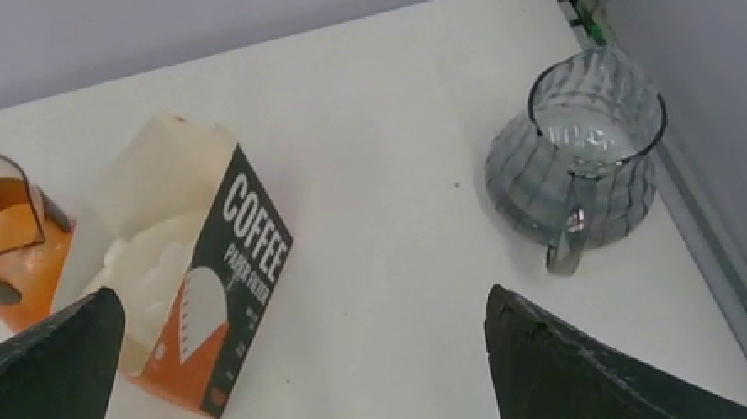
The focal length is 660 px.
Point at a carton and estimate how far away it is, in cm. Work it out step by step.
Pixel: (182, 233)
Edges: (125, 375), (227, 129)
Apparent size = sqrt((227 - 125)^2 + (375 - 129)^2) = 266 px
Real size ≈ 13.7 cm
Depth = focal length * real size / apparent size = 660 * 13.7 / 266 = 34.0 cm
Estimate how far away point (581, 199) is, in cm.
38.0
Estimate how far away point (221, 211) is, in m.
0.35
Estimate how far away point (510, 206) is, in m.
0.43
